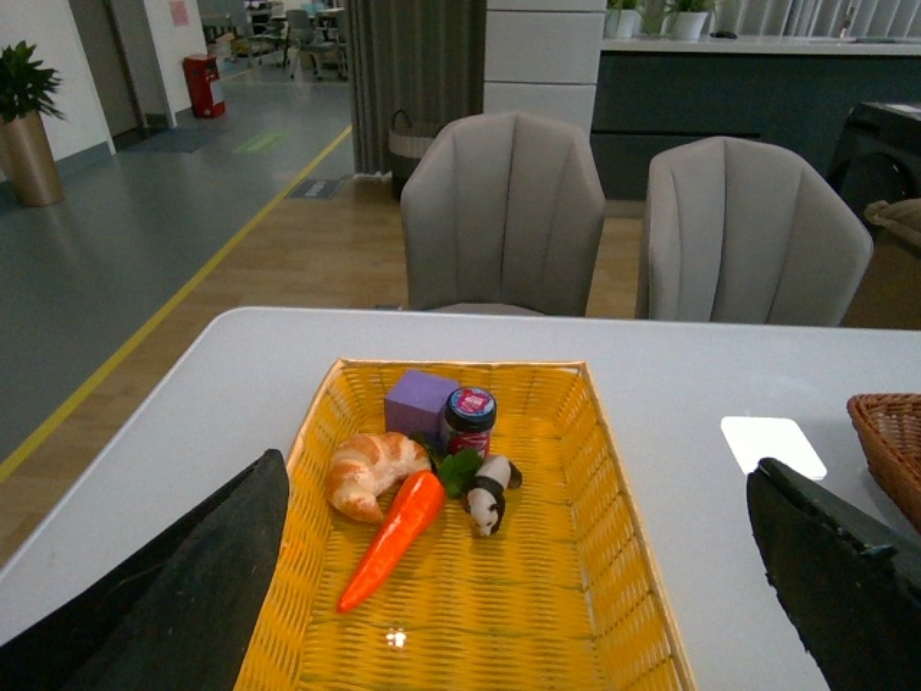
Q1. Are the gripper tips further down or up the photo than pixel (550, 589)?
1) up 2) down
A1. 1)

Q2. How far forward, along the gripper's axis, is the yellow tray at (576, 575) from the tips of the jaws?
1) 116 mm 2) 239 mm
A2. 2)

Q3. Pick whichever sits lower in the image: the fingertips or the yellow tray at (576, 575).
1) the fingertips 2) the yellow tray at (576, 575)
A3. 2)

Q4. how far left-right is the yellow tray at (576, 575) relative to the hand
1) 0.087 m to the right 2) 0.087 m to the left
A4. 1)

